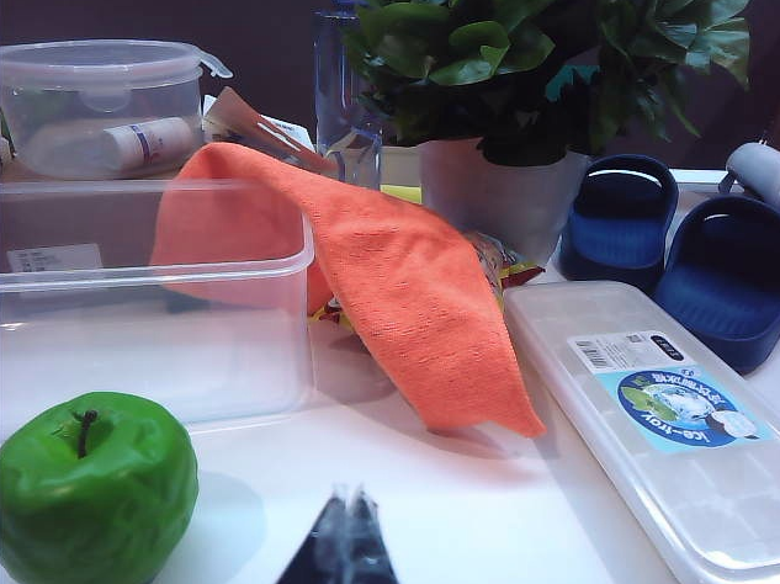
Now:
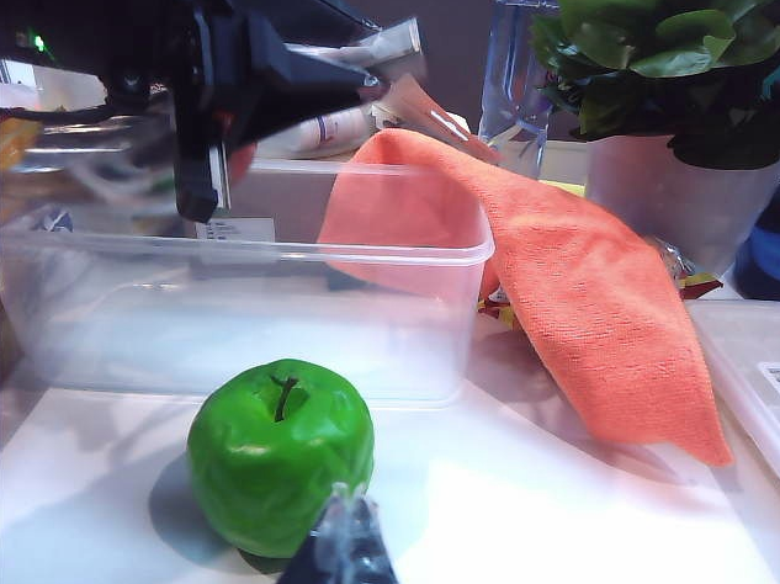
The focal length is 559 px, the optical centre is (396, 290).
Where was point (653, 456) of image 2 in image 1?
[482, 435]
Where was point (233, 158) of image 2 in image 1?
moved
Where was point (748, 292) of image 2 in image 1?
[571, 274]
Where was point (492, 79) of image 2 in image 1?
[322, 89]
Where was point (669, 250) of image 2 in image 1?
[491, 243]
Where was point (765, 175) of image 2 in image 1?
[568, 169]
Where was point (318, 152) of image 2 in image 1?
[143, 170]
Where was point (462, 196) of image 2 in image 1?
[289, 206]
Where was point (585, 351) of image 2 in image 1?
[410, 346]
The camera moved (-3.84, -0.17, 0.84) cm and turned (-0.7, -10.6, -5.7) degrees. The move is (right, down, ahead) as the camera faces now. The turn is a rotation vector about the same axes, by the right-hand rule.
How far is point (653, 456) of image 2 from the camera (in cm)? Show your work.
Same point in image 1: (482, 435)
Lens distortion: small
Without the rotation = (482, 435) rotated by (0.7, 10.6, 5.7) degrees = (576, 447)
Shift in x = 576 - 653 = -77 px
Pixels from centre = 576 - 396 = 180 px
Depth = (focal length · move right - pixels from centre · move ahead) / shift = (559 · (-3.84) - 180 · 0.84) / (-77) = (-2146.56 - 151.2) / (-77) = -2297.76 / (-77) = 29.8 cm
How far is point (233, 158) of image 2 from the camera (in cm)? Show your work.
Same point in image 1: it moved, so can't triangulate
Depth by eye ≈ 23.1 cm
